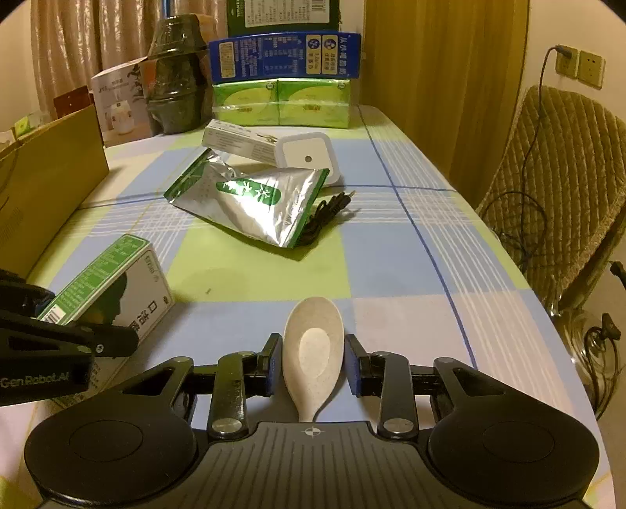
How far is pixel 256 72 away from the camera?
1.453 ft

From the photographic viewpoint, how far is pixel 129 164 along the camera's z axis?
0.417m

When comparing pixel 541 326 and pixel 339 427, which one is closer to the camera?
pixel 339 427

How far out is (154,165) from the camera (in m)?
0.399

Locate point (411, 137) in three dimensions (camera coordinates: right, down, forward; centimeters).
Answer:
(27.7, -37.2, 72.3)

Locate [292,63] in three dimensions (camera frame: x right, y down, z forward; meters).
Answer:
(-0.034, -0.369, 0.426)

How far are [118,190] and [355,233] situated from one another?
0.343m

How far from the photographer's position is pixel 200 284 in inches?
8.44

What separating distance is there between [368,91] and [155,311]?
2.326ft

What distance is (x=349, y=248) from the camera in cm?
24.7

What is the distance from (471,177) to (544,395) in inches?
33.98

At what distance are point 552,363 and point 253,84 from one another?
1.918ft

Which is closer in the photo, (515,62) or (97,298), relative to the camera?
(97,298)

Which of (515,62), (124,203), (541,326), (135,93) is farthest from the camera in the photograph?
(515,62)

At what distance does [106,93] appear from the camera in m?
0.425

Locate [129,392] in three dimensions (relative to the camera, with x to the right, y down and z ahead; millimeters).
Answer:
(-51, 34, 65)

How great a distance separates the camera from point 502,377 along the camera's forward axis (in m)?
0.149

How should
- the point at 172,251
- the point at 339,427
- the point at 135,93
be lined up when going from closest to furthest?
the point at 339,427 < the point at 172,251 < the point at 135,93

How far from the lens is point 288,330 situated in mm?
145

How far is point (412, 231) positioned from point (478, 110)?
70.1 centimetres

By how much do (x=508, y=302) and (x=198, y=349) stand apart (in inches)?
9.13

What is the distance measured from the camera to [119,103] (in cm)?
44.9
